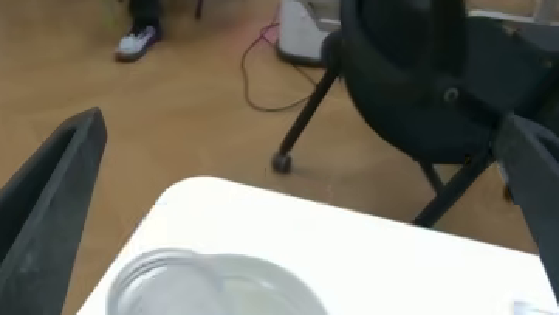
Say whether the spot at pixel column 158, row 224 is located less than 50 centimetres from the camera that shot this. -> Yes.
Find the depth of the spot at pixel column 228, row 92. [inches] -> 68.1 inches.
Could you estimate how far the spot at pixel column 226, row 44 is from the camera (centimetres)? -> 198.9 centimetres.
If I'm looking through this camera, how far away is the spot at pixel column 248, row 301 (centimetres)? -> 18.0 centimetres.
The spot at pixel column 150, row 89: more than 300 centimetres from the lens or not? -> No.
